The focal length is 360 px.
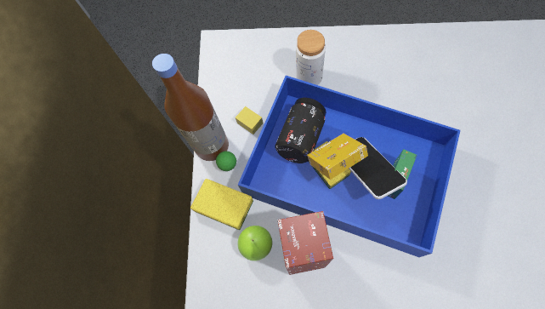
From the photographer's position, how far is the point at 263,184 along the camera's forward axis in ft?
2.52

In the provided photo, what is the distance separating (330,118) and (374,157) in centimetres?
14.9

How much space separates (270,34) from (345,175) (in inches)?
16.35

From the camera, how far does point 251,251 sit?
2.186ft

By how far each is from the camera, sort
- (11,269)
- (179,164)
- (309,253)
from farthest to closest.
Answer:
1. (179,164)
2. (11,269)
3. (309,253)

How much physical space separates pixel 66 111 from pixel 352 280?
2.251 feet

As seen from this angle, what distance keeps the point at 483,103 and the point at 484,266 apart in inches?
14.64

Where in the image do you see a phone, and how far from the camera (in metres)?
(377, 173), 0.689 metres

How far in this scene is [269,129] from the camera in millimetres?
777

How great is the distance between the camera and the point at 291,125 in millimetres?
719

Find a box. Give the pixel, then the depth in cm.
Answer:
[305, 243], 53.1 cm

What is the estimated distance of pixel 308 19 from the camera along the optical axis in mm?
2098

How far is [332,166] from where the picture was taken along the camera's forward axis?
2.143 feet

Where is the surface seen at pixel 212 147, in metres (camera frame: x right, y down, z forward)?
(-0.118, -0.013, 0.742)

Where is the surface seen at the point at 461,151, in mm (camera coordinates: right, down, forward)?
(418, -8, 766)

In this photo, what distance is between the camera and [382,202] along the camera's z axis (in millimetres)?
735

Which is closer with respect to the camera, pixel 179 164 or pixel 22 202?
pixel 22 202

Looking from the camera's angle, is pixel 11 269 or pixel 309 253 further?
pixel 11 269

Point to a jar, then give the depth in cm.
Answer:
(310,56), 74.1 cm

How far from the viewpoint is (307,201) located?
748 mm
